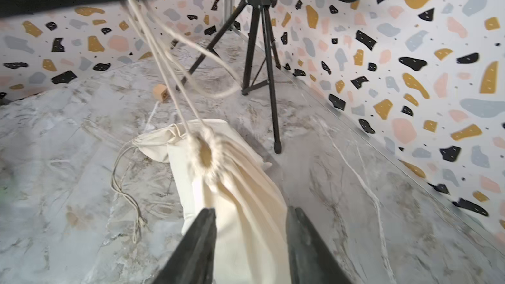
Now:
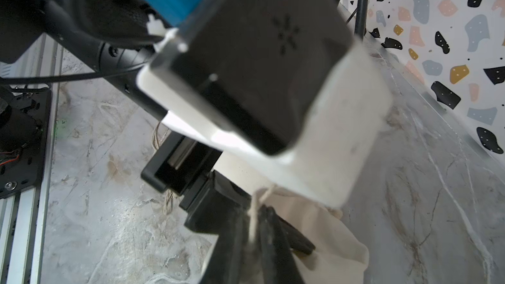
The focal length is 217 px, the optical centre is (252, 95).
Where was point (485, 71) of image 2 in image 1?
[351, 81]
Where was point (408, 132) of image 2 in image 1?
[318, 131]
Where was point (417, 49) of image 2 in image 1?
[314, 74]
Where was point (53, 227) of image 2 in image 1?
out of view
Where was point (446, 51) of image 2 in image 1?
[330, 73]
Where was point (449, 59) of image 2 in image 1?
[332, 78]
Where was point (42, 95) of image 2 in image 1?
out of view
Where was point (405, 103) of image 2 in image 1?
[314, 112]
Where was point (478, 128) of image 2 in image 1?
[359, 120]
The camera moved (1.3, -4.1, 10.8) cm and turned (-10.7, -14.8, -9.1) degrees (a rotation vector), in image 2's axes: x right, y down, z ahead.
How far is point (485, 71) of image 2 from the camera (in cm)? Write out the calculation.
In image 1: (351, 81)
Lens distortion: small
Corrected for the turn = (351, 81) rotated by (10.7, 14.8, 9.1) degrees = (438, 57)
Disparity in x = 438 - 485 = -47 px
Pixels from centre = 438 - 252 = 186 px
Depth = (focal length · move right - pixels from centre · move ahead) / disparity = (217 · 1.3 - 186 · 10.8) / (-47) = (282.1 - 2008.8) / (-47) = -1726.7 / (-47) = 36.7 cm
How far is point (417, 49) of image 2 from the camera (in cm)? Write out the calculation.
In image 1: (314, 74)
Lens distortion: small
Corrected for the turn = (314, 74) rotated by (10.7, 14.8, 9.1) degrees = (391, 43)
Disparity in x = 391 - 417 = -26 px
Pixels from centre = 391 - 252 = 139 px
Depth = (focal length · move right - pixels from centre · move ahead) / disparity = (217 · 1.3 - 139 · 10.8) / (-26) = (282.1 - 1501.2) / (-26) = -1219.1 / (-26) = 46.9 cm
